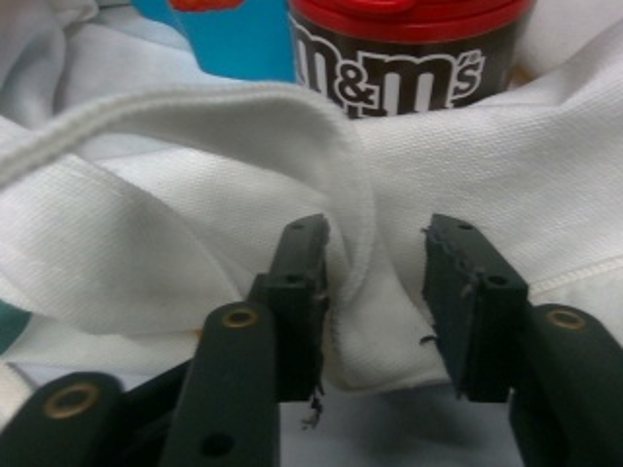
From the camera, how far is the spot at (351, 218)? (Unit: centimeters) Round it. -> roughly 9 cm
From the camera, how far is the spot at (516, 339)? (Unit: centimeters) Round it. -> roughly 7 cm
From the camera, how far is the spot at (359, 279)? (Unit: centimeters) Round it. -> roughly 9 cm
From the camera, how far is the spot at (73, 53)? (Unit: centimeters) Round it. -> roughly 20 cm
